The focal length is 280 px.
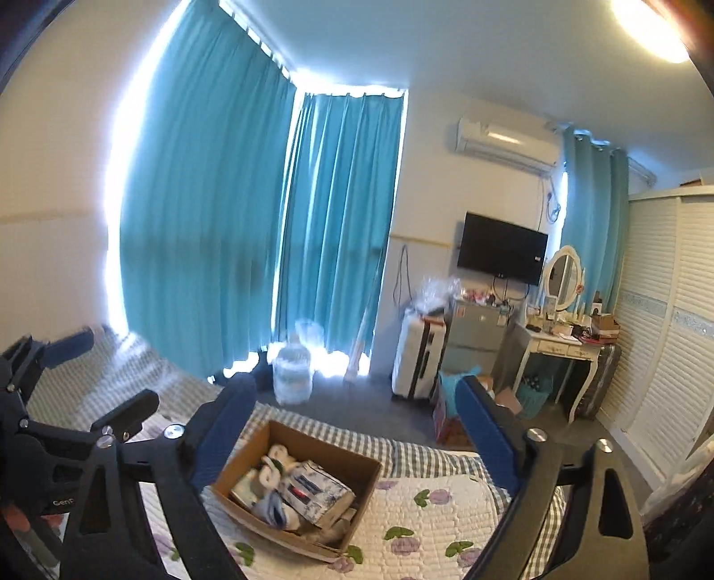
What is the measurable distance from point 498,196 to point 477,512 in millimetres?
2117

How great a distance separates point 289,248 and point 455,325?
1.47 meters

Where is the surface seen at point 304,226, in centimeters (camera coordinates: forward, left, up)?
(225.1, 43.7, 62.1)

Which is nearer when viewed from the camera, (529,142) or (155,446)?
(155,446)

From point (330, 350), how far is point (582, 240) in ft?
7.91

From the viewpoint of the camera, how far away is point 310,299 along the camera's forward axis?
238.2 centimetres

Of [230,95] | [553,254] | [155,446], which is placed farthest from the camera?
[553,254]

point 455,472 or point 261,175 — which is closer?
point 455,472

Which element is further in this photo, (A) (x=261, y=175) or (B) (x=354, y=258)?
(B) (x=354, y=258)

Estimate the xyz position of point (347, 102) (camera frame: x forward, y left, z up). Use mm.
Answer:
(1973, 70, 1737)

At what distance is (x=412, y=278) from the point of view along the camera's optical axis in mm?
2127

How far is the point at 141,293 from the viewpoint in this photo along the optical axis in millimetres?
1004

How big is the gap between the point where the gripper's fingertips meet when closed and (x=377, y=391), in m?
2.05

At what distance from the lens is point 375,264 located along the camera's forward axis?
225.4 centimetres

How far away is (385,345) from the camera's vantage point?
2.26m

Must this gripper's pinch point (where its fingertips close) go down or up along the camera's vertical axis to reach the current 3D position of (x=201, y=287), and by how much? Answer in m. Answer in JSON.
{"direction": "up", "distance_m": 0.110}

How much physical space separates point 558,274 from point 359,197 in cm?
175.6

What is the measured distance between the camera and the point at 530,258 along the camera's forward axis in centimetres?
184.1

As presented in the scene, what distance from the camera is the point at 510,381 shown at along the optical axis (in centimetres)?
179.5

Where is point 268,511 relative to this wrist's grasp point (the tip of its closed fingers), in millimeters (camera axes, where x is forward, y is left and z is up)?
(152, 121, -253)

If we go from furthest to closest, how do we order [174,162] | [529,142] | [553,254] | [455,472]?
[553,254] → [529,142] → [174,162] → [455,472]

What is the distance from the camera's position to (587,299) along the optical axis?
5.697 ft

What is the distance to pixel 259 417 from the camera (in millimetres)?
592

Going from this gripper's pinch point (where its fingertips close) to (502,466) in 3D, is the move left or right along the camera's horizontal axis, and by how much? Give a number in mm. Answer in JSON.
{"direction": "right", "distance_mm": 50}

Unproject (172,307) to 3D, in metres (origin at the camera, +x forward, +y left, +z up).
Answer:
(1.223, 0.968, -0.041)

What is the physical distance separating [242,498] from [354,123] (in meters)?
2.50

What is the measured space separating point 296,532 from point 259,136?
2086 millimetres
